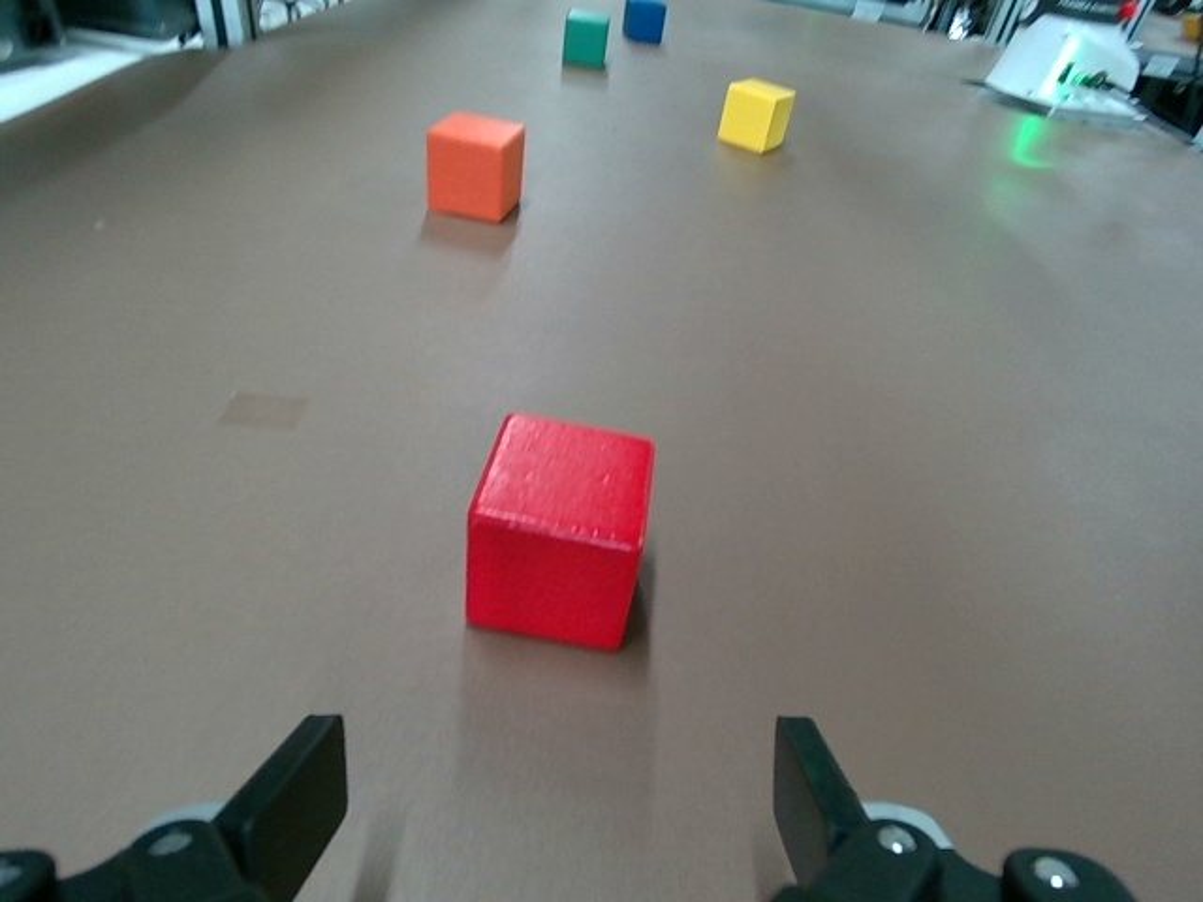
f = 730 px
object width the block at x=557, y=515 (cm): 4.8
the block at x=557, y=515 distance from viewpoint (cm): 20.0
